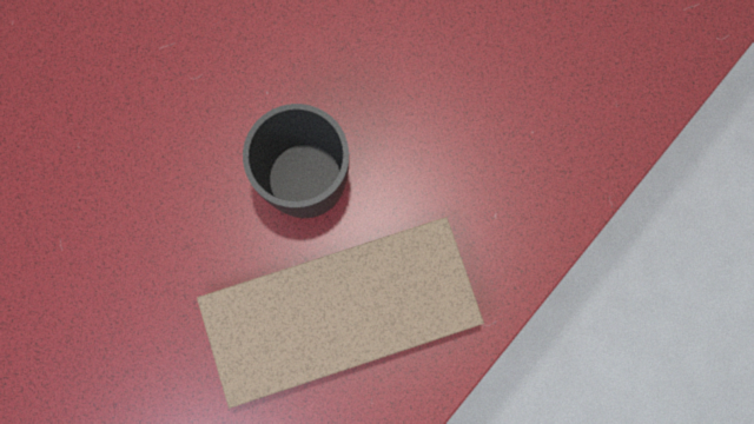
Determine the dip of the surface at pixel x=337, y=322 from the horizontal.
0 deg
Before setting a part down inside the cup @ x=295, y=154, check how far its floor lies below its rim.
7.7 cm
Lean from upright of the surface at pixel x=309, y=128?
4 deg
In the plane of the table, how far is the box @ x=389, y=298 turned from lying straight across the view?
18 deg
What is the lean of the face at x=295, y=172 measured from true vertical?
90 deg
